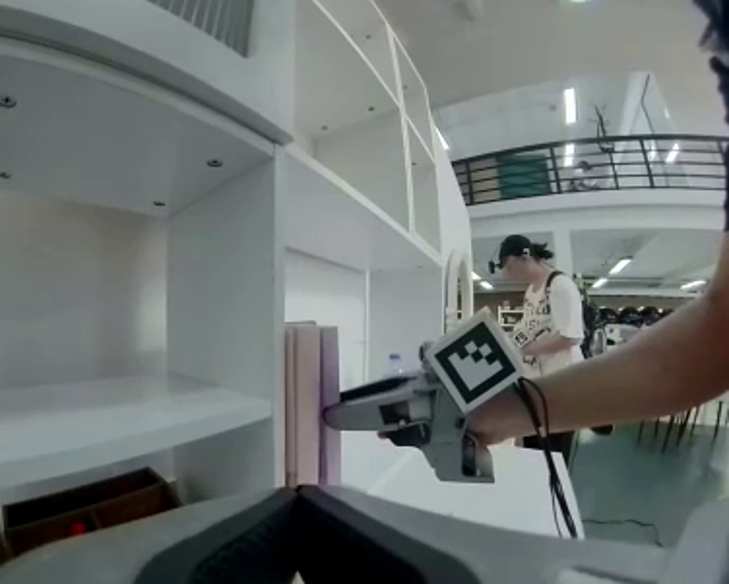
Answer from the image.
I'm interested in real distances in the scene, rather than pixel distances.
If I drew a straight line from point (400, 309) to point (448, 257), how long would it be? 115.8 cm or so.
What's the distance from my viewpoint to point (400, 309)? Close to 93.9 cm.
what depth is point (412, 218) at Estimated at 64.3 cm.
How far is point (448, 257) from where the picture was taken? 197.2 cm or so.
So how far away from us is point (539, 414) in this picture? That's 25.6 cm.
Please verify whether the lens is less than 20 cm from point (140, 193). No
